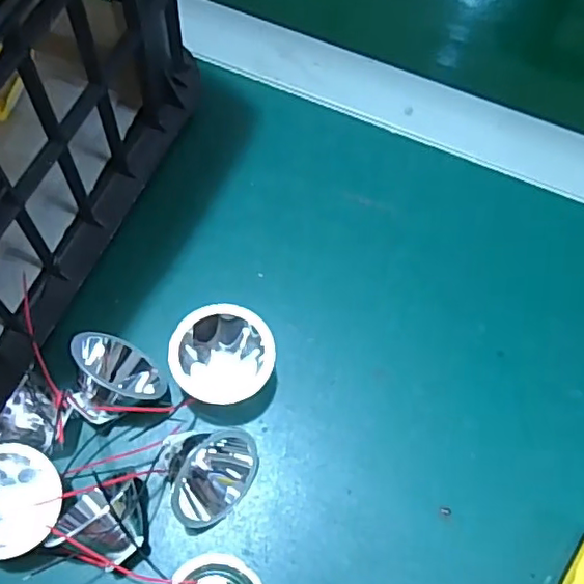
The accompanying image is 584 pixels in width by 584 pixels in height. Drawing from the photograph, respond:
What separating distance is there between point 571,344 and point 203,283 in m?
0.18

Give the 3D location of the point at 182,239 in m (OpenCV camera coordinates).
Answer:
(-0.056, -0.025, 0.315)

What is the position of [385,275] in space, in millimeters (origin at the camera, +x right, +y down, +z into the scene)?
(46, -7, 315)

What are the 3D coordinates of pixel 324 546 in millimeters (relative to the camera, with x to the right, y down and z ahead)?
(14, 111, 253)

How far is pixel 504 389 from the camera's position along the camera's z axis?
0.956ft

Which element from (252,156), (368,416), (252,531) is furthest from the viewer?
(252,156)

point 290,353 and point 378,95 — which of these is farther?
point 378,95

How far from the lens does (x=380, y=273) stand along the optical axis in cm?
31.5

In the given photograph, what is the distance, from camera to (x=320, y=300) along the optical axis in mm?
307

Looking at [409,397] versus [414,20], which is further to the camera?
[414,20]

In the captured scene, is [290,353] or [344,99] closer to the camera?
[290,353]

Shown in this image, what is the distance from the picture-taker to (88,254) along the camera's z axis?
298 millimetres

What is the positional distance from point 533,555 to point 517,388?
7.7 cm

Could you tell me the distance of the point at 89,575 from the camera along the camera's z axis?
0.785 ft

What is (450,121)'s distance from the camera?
1.174 feet

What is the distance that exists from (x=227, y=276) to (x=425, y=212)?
10.9cm

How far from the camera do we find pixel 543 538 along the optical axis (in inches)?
10.20

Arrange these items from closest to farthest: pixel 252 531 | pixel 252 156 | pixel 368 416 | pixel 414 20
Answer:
pixel 252 531 < pixel 368 416 < pixel 252 156 < pixel 414 20

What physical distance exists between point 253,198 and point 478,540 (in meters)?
0.20

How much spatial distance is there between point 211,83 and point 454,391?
0.21 m

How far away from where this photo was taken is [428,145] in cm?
35.0

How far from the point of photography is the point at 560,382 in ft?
0.96

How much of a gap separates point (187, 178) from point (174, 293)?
64 mm
